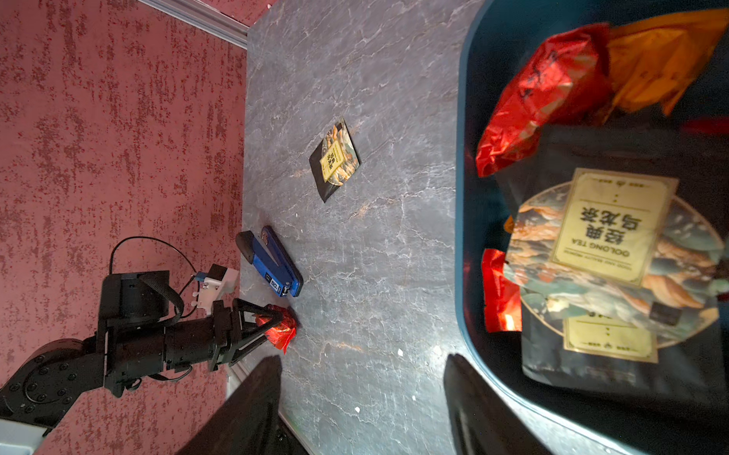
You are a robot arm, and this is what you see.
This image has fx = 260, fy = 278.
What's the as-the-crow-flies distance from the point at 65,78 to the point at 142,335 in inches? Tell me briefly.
Just about 17.4 in.
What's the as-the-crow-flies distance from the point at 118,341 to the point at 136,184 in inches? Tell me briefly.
Just about 13.0 in.
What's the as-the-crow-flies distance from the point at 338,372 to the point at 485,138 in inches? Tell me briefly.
Just about 13.3 in.
